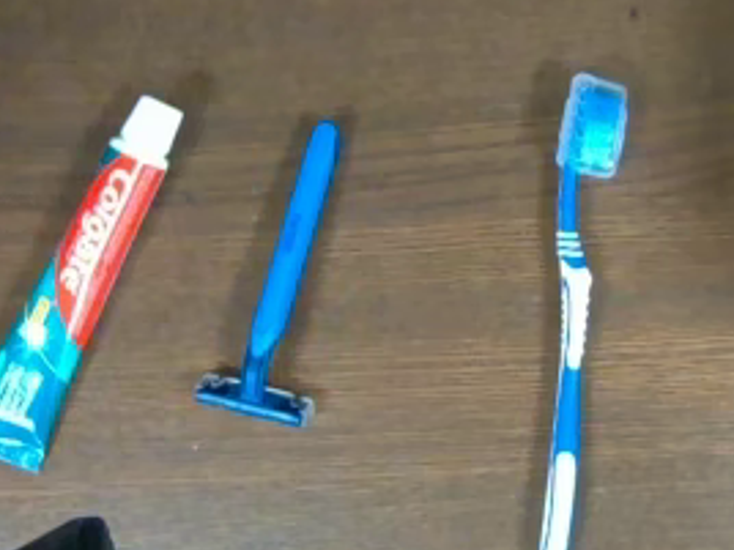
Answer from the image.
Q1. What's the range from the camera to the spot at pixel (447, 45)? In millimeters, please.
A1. 351mm

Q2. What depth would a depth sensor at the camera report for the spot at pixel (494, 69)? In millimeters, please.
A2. 346mm

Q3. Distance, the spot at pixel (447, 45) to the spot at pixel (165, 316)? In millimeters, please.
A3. 150mm

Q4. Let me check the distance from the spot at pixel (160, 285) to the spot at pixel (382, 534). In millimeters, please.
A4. 127mm

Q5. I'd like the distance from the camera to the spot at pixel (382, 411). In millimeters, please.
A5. 343mm

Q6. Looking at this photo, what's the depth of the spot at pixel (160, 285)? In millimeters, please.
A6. 364mm

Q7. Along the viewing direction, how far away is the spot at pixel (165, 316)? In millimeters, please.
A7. 363mm

